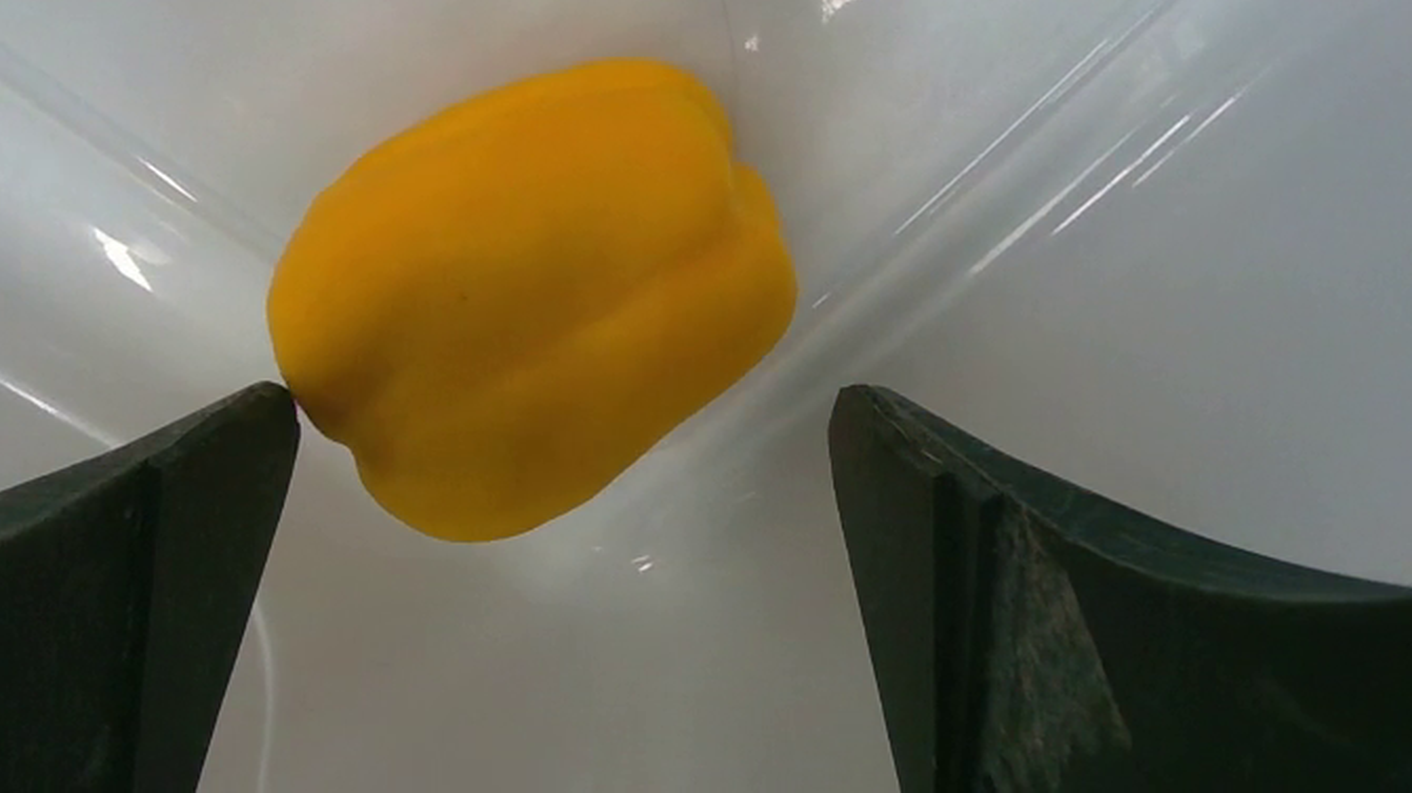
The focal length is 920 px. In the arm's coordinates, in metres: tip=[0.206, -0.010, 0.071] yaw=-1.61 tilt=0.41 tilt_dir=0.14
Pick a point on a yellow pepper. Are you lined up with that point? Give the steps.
Yellow pepper: pixel (533, 289)
Going straight down, the gripper lands at: (561, 402)
Error right in the image ≈ -0.004 m
Error up in the image ≈ 0.022 m
Image right, in the arm's axes = (cos(yaw), sin(yaw)) = (cos(-1.61), sin(-1.61)) = (-0.039, -0.999)
Image up, in the arm's axes = (-sin(yaw), cos(yaw)) = (0.999, -0.039)
Move = error right × image right + error up × image up = -0.004 × (-0.039, -0.999) + 0.022 × (0.999, -0.039) = (0.022, 0.003) m
Goal = tip + move = (0.206, -0.010) + (0.022, 0.003) = (0.228, -0.007) m
Length of the move = √(0.022² + 0.003²) = 0.022 m
Lined up (within 0.02 m)? 0.022 ≥ 0.02, so no
